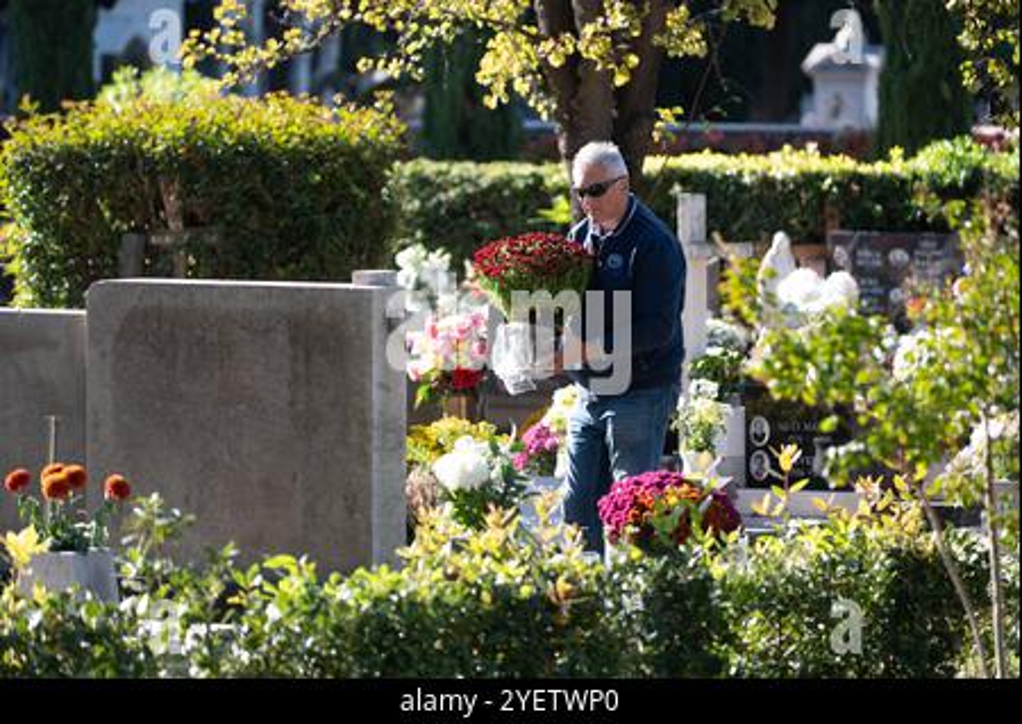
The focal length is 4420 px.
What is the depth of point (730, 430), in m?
22.500
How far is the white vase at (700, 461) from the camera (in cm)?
1967.2
